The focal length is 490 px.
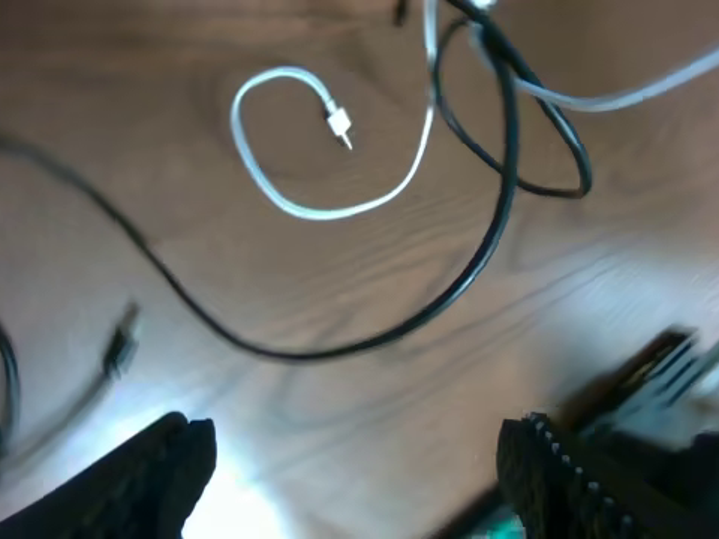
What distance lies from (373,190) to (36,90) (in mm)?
206

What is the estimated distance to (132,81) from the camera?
26.8 centimetres

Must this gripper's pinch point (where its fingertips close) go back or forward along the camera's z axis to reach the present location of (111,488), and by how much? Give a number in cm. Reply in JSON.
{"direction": "back", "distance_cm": 2.9}

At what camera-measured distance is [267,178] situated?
309mm

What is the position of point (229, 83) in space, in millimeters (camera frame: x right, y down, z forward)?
(-79, -113, 295)

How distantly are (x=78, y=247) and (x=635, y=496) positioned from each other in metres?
0.272

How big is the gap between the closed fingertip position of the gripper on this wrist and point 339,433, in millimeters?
259

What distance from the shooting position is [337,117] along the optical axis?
332 millimetres

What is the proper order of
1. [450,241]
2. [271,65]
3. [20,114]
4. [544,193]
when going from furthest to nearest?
1. [544,193]
2. [450,241]
3. [271,65]
4. [20,114]

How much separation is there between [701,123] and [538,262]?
32.8cm

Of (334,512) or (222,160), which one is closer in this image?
(222,160)

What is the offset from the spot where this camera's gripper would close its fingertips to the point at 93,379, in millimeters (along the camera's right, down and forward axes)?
(-144, 26, 168)

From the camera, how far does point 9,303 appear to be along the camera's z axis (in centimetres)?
24.3

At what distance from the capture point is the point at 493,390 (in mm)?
415

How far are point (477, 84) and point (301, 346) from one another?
252mm

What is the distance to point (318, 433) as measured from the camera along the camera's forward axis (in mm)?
333

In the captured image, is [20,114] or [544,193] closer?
[20,114]

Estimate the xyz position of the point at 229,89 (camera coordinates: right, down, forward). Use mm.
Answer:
(-79, -110, 295)

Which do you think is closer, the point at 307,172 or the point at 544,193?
the point at 307,172

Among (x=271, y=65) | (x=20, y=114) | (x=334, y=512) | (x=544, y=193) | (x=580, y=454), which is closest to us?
(x=580, y=454)

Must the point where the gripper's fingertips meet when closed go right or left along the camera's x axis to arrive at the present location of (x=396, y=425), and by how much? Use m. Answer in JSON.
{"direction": "right", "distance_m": 0.029}

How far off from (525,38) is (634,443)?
1.197 feet

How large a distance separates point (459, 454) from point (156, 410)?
24.2 centimetres

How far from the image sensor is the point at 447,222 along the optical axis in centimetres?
38.3

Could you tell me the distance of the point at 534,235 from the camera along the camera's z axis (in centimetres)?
43.5

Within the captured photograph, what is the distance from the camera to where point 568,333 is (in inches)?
18.24

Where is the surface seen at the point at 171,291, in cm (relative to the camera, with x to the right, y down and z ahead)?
(-10.9, 1.3, 28.2)
